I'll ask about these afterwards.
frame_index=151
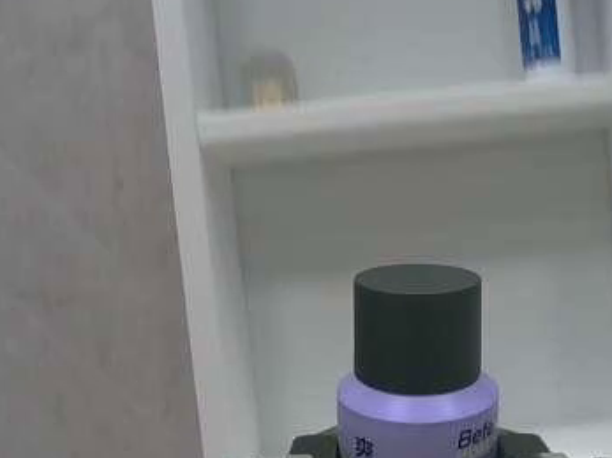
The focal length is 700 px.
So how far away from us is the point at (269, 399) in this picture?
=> ~48.4 cm
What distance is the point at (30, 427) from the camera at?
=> ~49.6 cm
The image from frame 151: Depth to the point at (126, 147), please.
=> ~49.6 cm
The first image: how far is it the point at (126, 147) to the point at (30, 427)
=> ~20.8 cm
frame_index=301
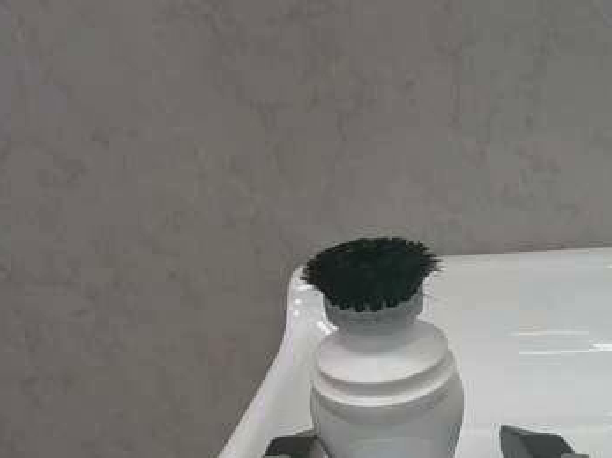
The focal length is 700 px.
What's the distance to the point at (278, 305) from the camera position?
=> ~44.1 cm
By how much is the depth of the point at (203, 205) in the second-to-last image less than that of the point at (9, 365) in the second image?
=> 9.9 cm
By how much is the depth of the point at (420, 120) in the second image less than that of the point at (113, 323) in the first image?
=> 10.5 cm
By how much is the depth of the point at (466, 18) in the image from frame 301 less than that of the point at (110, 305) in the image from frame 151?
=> 12.7 cm
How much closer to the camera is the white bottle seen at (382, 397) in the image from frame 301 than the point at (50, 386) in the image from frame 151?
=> 32.7 cm
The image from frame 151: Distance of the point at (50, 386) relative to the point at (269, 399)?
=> ~15.3 cm
